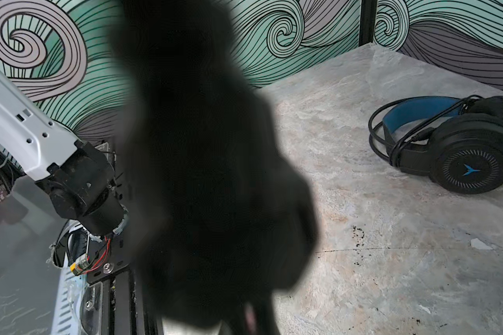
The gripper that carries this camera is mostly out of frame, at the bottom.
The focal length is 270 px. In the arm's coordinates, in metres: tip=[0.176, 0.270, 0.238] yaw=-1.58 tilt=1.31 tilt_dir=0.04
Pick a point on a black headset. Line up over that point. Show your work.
Black headset: pixel (463, 146)
Going straight down, the gripper lands: below the picture
Error right in the picture ≈ 0.253 m
Error up in the picture ≈ 0.229 m
Picture right, in the arm's axes = (cos(yaw), sin(yaw)) = (cos(-1.58), sin(-1.58)) = (-0.009, -1.000)
Picture up, in the arm's axes = (-sin(yaw), cos(yaw)) = (1.000, -0.009)
Move = error right * picture right + error up * picture up = 0.253 * (-0.009, -1.000) + 0.229 * (1.000, -0.009) = (0.227, -0.255) m
Goal = tip + move = (0.176, 0.270) + (0.227, -0.255) = (0.403, 0.015) m
Length of the move = sqrt(0.227^2 + (-0.255)^2) = 0.341 m
Lined up before the move (within 0.02 m)? 0.341 >= 0.02, so no
